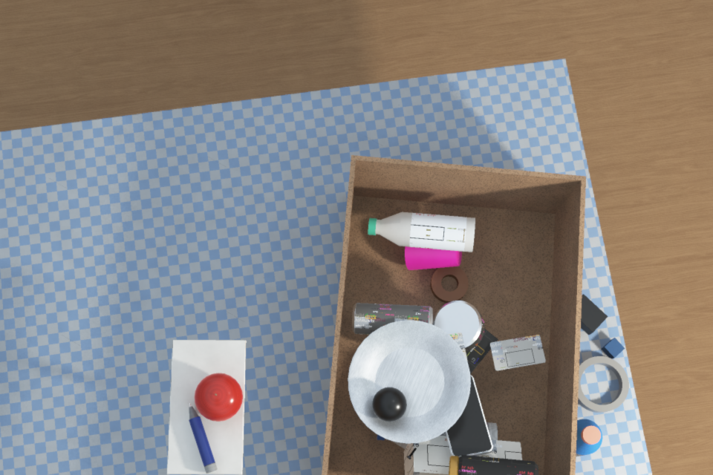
[INFO] point 705,315 behind the block at 590,315 (depth): 0.7 m
[INFO] the ball at 389,404 depth (from camera): 1.7 m
[INFO] camera range to the marker at 201,441: 1.7 m
[INFO] the marker at 201,441 → the ball at 389,404 length: 0.3 m
[INFO] sensor-to-point 442,267 distance: 1.9 m
[INFO] point 606,224 depth beyond the can at 461,322: 0.9 m
